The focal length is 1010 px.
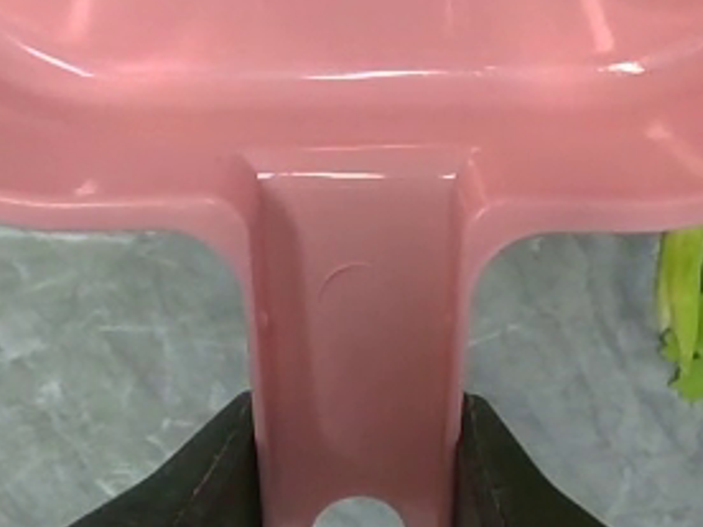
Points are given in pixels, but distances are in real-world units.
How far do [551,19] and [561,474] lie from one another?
0.169 meters

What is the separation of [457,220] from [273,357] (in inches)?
1.11

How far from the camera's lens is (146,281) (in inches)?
9.72

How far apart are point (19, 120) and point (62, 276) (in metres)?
0.124

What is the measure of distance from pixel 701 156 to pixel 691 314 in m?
0.098

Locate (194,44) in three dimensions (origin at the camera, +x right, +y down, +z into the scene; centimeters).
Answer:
(-2.1, -2.9, 13.5)

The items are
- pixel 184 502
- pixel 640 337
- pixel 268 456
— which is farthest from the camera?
pixel 640 337

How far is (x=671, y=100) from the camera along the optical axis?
13.0 centimetres

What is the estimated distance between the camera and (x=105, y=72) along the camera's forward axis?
13.7cm

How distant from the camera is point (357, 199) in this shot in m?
0.117

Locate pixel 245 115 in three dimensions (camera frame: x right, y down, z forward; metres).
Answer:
(-0.014, -0.019, 0.132)

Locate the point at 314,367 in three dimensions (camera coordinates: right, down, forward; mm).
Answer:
(-4, 13, 125)

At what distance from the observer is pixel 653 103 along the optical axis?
131mm

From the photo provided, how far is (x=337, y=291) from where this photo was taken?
0.397ft

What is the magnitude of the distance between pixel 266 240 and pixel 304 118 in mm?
21

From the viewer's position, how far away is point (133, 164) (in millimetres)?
121

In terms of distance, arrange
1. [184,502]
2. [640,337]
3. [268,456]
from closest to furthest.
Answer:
[184,502] < [268,456] < [640,337]

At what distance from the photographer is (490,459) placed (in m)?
0.112

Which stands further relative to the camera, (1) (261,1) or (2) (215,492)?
(1) (261,1)

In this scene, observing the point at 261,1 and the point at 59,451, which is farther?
the point at 59,451

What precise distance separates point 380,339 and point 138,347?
0.144m

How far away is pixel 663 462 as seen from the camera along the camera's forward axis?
0.881ft

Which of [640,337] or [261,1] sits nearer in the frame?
[261,1]
